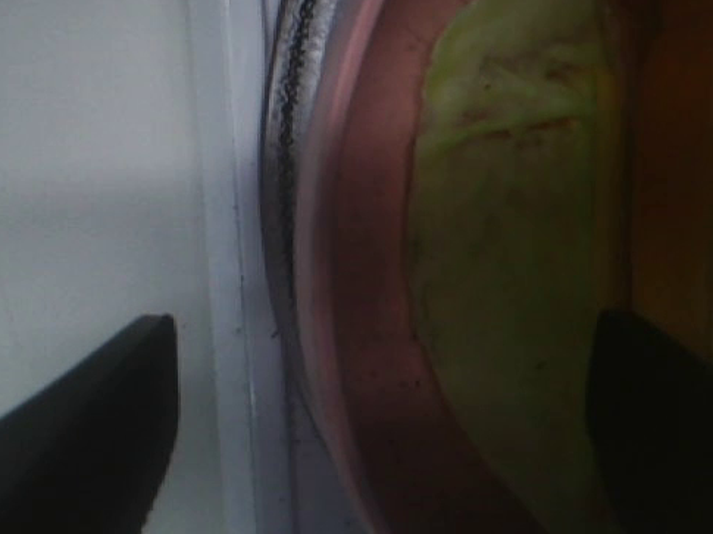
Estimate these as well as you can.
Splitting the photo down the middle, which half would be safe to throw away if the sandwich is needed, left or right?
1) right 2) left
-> 2)
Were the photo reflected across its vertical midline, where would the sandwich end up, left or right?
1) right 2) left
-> 2)
